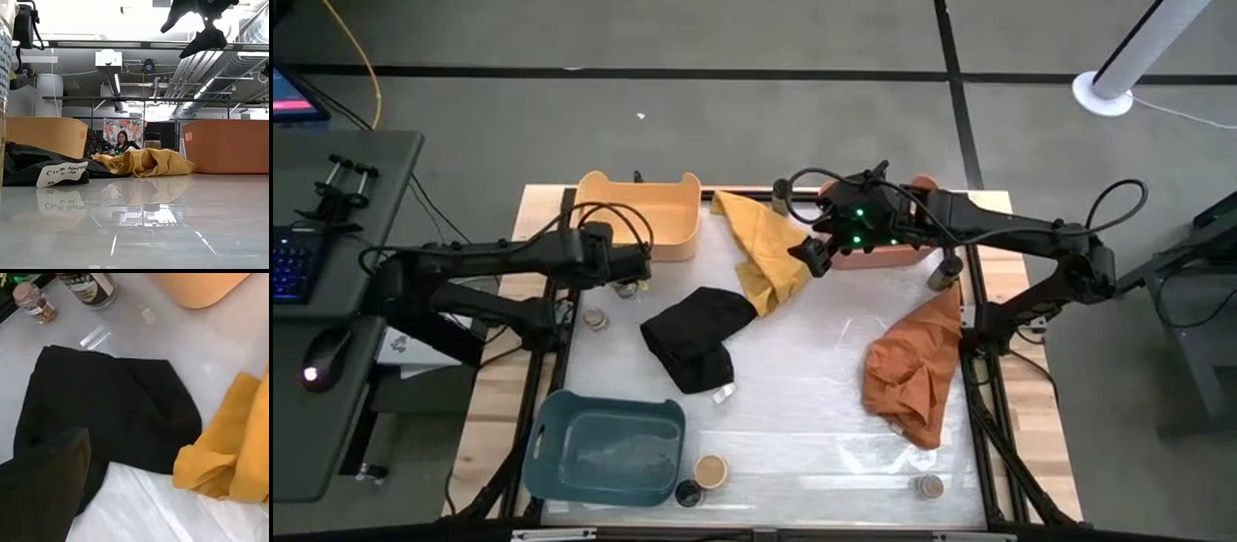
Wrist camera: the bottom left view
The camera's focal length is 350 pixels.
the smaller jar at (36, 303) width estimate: 39 mm
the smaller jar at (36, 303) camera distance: 504 mm
